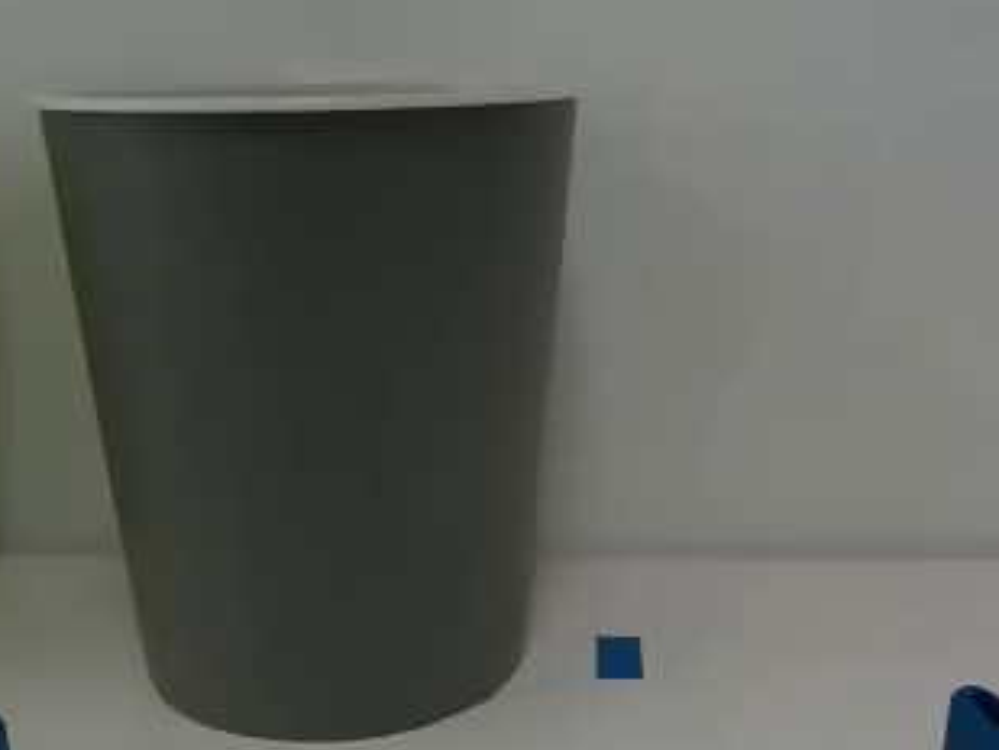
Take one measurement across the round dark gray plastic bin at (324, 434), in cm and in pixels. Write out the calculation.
True span ≈ 16.2 cm
Opposite edges: (98, 413), (544, 413)
Apparent span = 544 - 98 = 446 px
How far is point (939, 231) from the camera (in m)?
0.576
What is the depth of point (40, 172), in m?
0.583
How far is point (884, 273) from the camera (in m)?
0.582
